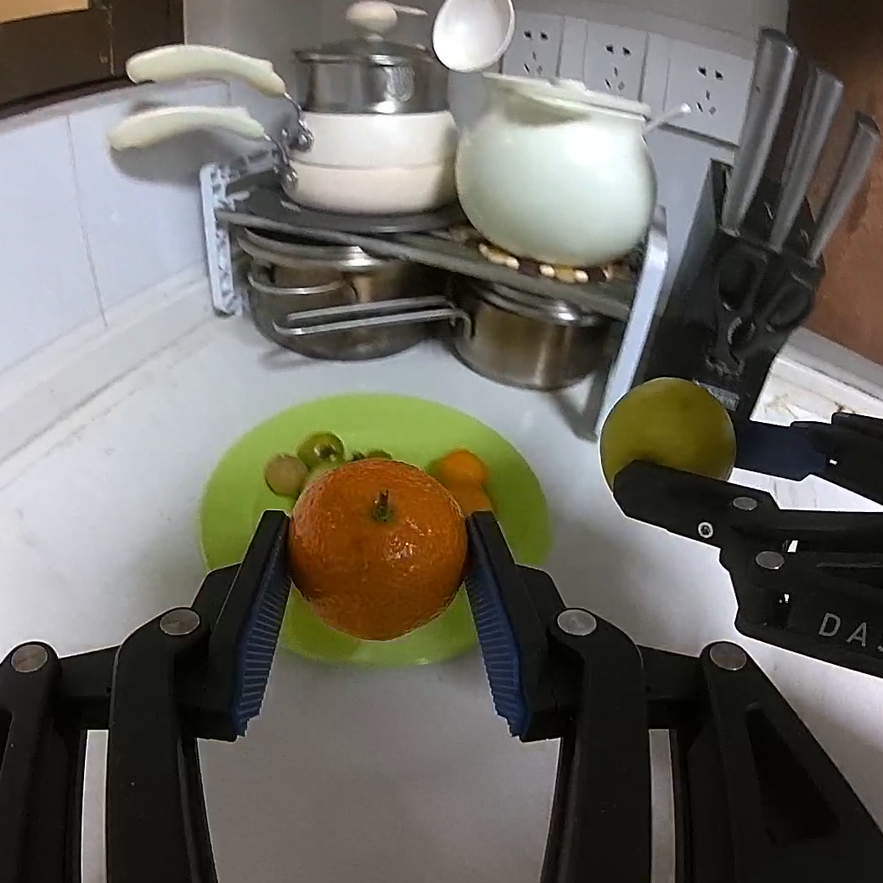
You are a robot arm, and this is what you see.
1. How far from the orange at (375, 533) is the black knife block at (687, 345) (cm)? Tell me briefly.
My estimate is 34.2 centimetres.
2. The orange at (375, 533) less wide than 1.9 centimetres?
No.
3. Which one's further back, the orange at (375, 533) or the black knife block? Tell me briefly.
That would be the black knife block.
